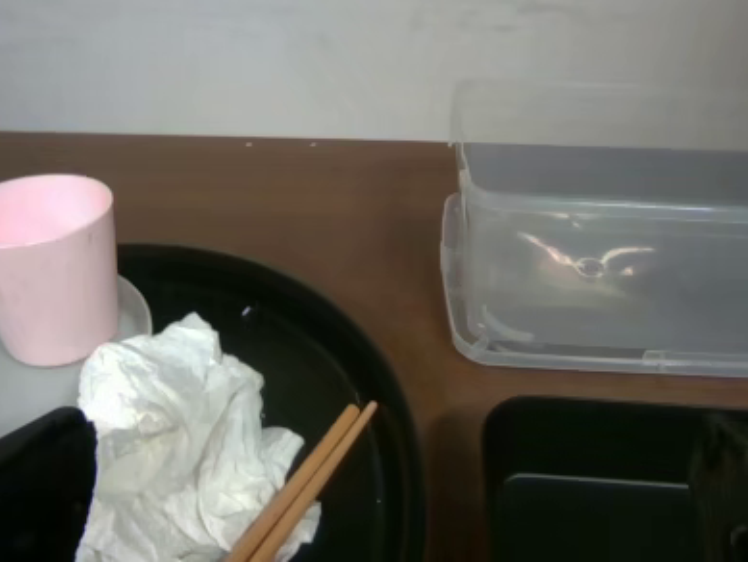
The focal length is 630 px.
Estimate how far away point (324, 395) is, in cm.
32.1
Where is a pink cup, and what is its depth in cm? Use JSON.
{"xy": [24, 216], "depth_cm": 33.8}
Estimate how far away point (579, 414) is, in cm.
26.6
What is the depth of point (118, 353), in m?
0.289
